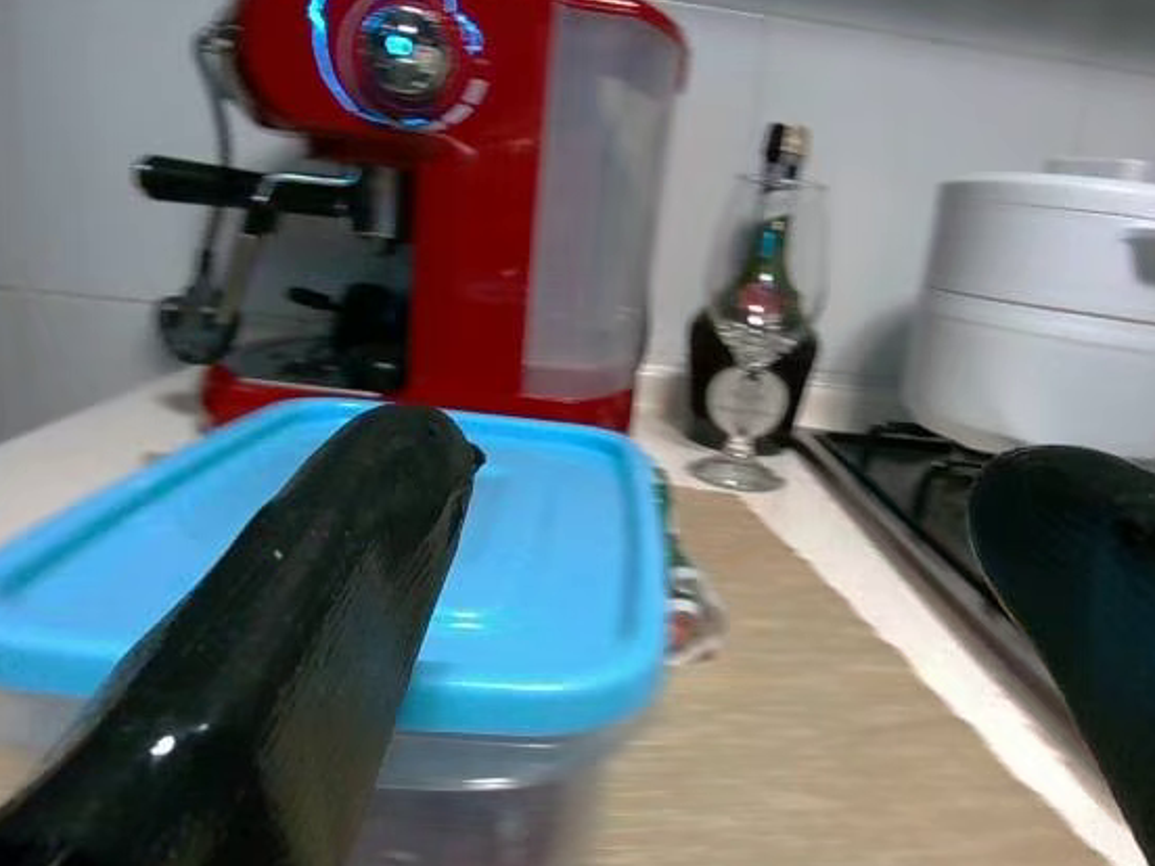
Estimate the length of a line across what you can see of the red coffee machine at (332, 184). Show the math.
Real size ≈ 32.0 cm
Edge pixels: (150, 158), (652, 230)
Size in the image = √((652 − 150)² + (230 − 158)²) = 507 px
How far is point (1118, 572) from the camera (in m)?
0.074
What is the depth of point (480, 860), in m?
0.162
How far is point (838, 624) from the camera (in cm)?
35.8
